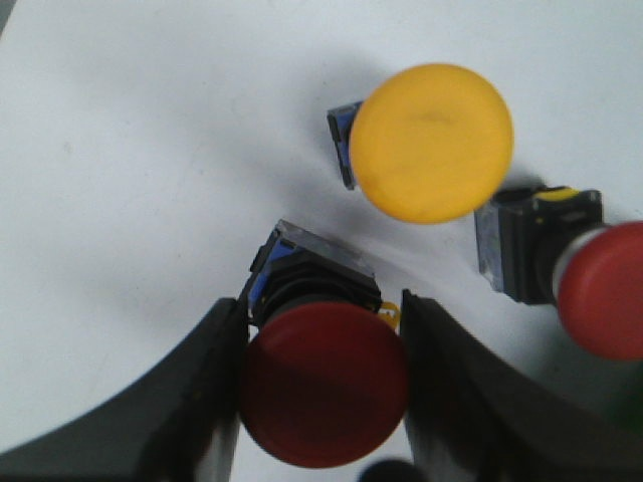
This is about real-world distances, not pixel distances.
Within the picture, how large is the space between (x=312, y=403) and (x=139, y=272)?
11.5 cm

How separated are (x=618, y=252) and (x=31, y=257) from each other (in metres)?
0.193

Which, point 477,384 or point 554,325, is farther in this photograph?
point 554,325

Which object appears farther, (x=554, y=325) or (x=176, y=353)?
(x=554, y=325)

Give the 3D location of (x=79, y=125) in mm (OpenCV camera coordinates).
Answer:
(-87, -34, 179)

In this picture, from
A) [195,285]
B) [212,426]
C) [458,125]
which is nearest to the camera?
[212,426]

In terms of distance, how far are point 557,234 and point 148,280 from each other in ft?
0.479

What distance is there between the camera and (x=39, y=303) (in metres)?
0.192

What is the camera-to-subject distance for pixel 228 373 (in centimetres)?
9.9

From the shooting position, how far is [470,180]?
0.376ft

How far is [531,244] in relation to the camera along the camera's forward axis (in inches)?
6.21

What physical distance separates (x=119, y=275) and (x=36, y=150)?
54 millimetres

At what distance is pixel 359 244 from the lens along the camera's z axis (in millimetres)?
194

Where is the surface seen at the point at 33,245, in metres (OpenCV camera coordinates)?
(-0.109, 0.010, 0.187)

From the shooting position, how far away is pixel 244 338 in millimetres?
118

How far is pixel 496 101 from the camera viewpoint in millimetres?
112

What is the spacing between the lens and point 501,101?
113 mm

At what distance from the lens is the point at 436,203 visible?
0.378ft

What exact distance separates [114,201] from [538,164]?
0.531 ft

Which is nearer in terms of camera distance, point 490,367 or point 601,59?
point 490,367

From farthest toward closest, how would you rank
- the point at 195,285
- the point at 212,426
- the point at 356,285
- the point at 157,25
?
the point at 195,285
the point at 157,25
the point at 356,285
the point at 212,426

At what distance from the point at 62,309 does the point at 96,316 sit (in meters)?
0.013

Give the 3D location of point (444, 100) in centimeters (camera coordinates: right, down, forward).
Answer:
(2.7, -2.6, 10.9)
